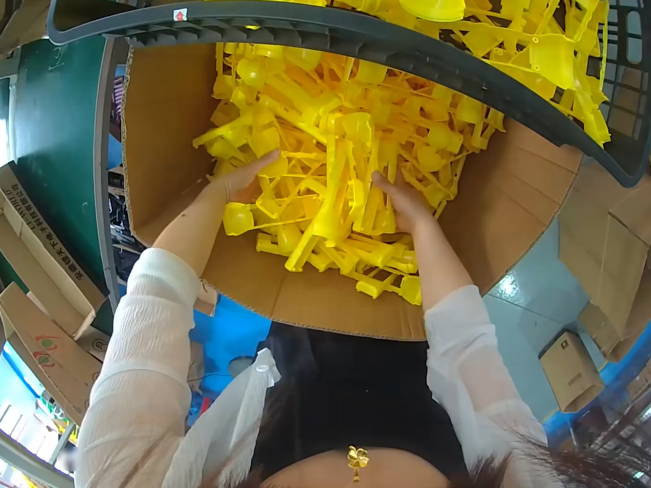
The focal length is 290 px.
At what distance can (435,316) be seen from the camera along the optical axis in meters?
0.338

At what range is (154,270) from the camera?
261 mm

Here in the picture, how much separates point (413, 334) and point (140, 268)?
0.393 meters

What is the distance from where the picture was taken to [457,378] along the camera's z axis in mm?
233

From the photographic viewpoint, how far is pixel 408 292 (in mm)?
493

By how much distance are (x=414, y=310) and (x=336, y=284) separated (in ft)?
0.472

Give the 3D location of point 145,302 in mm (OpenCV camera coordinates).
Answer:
(-177, 55, 237)

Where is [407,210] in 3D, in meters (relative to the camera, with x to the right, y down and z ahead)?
(0.126, -0.051, 0.423)

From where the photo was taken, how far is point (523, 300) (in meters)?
1.220

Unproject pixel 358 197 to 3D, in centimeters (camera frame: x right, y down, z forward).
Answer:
(4.4, -6.1, 37.6)

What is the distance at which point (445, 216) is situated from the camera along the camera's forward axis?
0.577 m

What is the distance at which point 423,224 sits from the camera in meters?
0.409

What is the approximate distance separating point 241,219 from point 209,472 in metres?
0.366

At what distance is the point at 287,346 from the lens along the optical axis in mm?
458

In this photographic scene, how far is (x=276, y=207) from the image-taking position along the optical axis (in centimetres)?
43.9

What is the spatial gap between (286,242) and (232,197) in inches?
5.00
